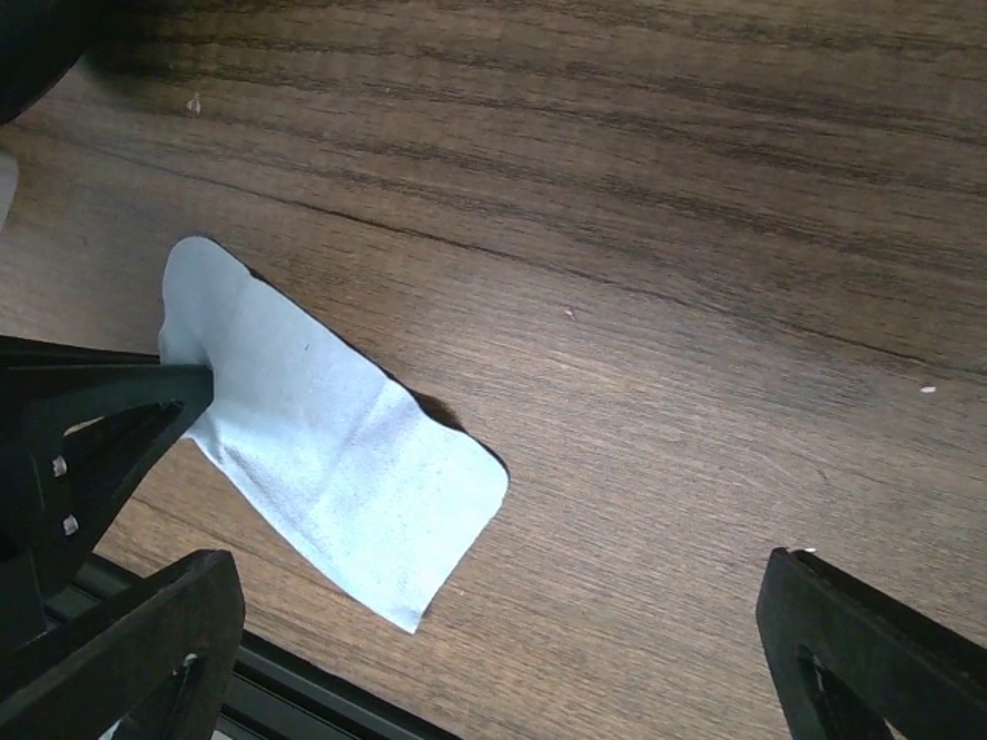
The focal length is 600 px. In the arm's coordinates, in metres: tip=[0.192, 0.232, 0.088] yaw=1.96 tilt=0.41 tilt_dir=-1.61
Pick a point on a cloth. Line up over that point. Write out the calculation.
Cloth: at (381, 494)
Going straight down, the gripper lands at: (605, 425)
Gap right in the image ≈ -0.072 m
Gap up in the image ≈ -0.034 m
Image right, in the arm's axes = (cos(yaw), sin(yaw)) = (cos(1.96), sin(1.96)) = (-0.379, 0.925)
Image up, in the arm's axes = (-sin(yaw), cos(yaw)) = (-0.925, -0.379)
Move = gap right × image right + gap up × image up = -0.072 × (-0.379, 0.925) + (-0.034) × (-0.925, -0.379) = (0.059, -0.054) m
Target = tip + move = (0.192, 0.232) + (0.059, -0.054) = (0.251, 0.178) m
Length of the move = √(0.059² + (-0.054)²) = 0.080 m
Lined up before the move (within 0.02 m)? 0.080 ≥ 0.02, so no
